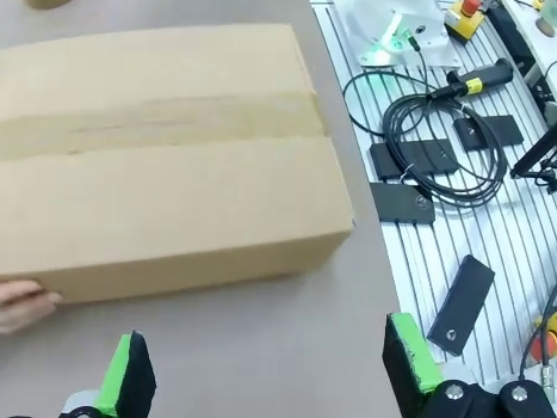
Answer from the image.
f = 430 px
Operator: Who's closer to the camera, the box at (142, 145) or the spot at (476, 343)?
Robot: the box at (142, 145)
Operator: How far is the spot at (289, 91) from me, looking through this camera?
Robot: about 40.8 centimeters
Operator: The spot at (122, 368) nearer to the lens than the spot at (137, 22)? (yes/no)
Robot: yes
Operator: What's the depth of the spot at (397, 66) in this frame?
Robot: about 78.5 centimeters
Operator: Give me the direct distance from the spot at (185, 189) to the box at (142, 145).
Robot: about 5.7 centimeters
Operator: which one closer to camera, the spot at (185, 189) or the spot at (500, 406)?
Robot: the spot at (500, 406)
